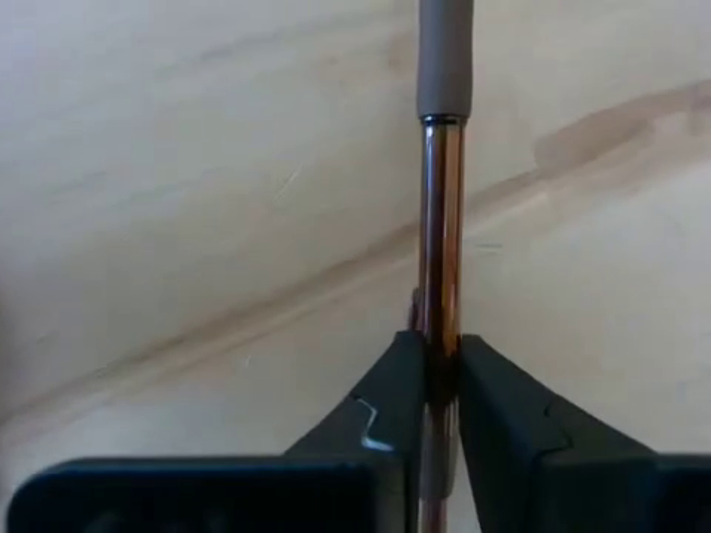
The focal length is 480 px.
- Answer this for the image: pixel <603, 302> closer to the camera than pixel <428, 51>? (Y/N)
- N.
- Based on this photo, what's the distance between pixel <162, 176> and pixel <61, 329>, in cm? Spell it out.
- Four centimetres.
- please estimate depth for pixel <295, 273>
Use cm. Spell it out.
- Twelve centimetres.
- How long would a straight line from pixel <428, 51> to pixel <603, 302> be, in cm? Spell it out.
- Eight centimetres.
